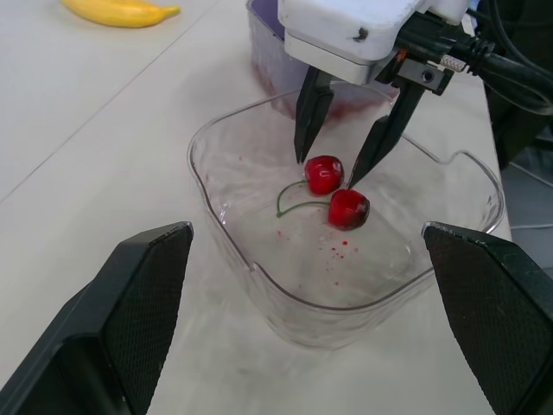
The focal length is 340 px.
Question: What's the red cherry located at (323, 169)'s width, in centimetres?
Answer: 3.1 centimetres

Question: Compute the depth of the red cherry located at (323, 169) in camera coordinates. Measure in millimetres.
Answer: 275 millimetres

